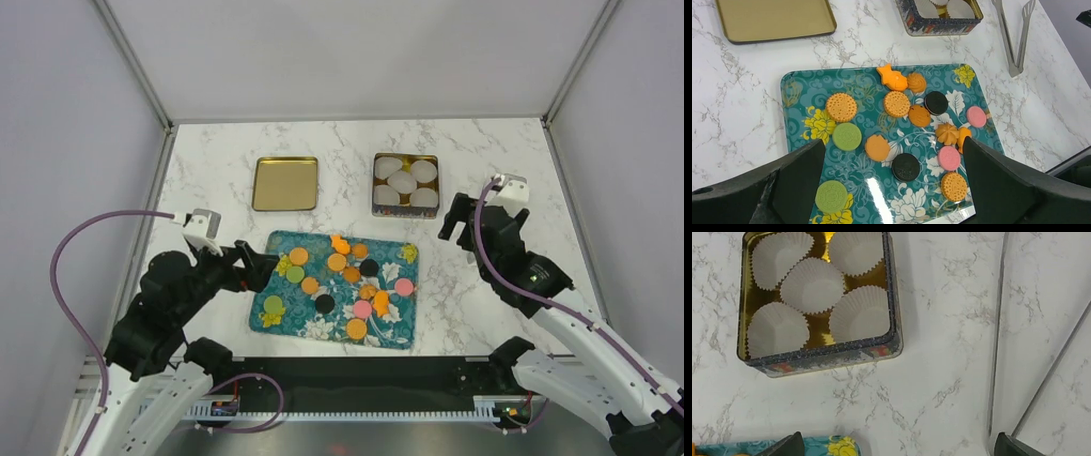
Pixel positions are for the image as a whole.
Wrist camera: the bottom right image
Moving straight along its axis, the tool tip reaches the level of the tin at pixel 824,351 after 0.18 metres.
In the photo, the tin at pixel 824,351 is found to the left of the gripper.
